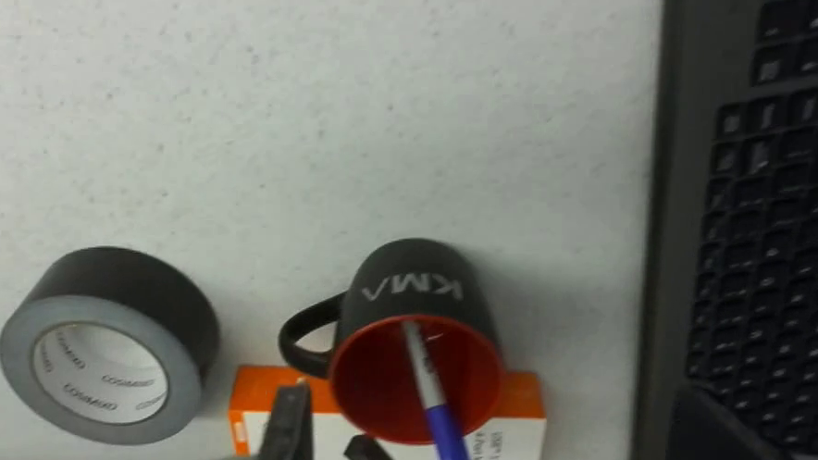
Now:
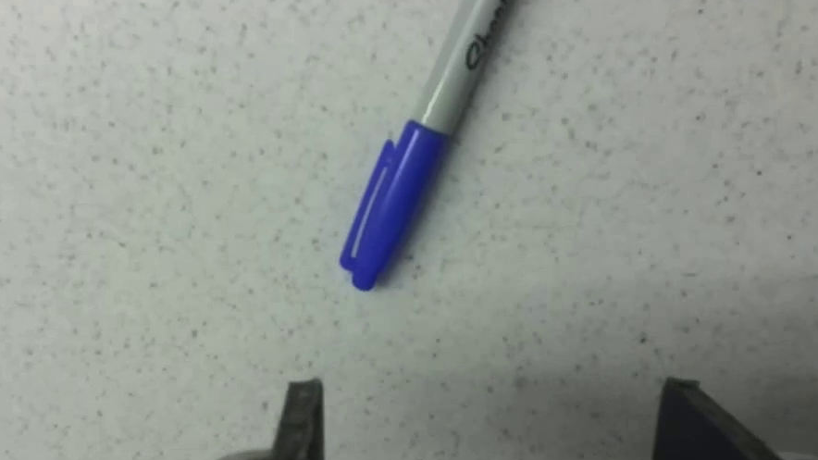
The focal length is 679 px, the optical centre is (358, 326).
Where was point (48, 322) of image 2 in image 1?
[5, 78]
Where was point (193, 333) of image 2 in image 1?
[111, 89]
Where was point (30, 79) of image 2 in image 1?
out of view
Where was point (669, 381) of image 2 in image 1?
on the gripper
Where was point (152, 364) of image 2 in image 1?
[83, 111]
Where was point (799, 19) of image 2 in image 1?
out of view
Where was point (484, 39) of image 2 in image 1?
out of view
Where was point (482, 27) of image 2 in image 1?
out of view
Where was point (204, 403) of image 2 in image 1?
[122, 139]
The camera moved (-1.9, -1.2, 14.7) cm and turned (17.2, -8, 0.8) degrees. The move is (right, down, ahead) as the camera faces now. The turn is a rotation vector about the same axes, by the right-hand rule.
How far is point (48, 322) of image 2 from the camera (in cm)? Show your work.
Match in image 1: (5, 78)
Lens distortion: small
Corrected for the turn = (5, 78) rotated by (-17.2, 8, -0.8) degrees = (133, 304)
Disparity in x = 133 - 48 = 85 px
Pixels from centre = 133 - 358 = -225 px
Depth = (focal length × move right - pixels from centre × move ahead) / disparity = (679 × (-1.9) - (-225) × 14.7) / 85 = (-1290.1 - (-3307.5)) / 85 = 2017.4 / 85 = 23.7 cm
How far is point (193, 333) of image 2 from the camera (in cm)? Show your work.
Match in image 1: (111, 89)
Lens distortion: small
Corrected for the turn = (111, 89) rotated by (-17.2, 8, -0.8) degrees = (223, 309)
Disparity in x = 223 - 193 = 30 px
Pixels from centre = 223 - 358 = -135 px
Depth = (focal length × move right - pixels from centre × move ahead) / disparity = (679 × (-1.9) - (-135) × 14.7) / 30 = (-1290.1 - (-1984.5)) / 30 = 694.4 / 30 = 23.1 cm
